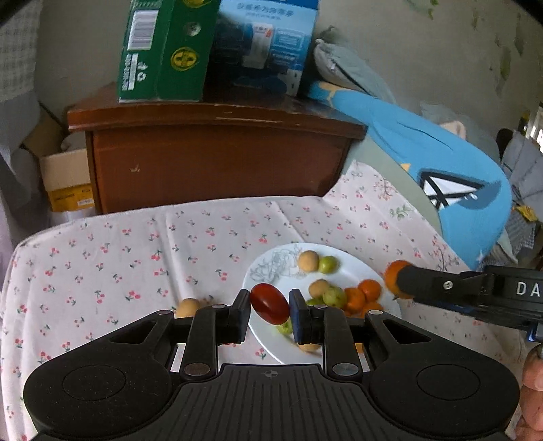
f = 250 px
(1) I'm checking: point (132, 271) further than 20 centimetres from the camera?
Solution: yes
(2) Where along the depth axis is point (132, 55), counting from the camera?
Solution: 21.1 centimetres
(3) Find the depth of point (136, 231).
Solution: 31.8 centimetres
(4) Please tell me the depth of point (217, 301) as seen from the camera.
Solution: 26.9 centimetres
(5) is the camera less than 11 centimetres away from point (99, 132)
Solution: no
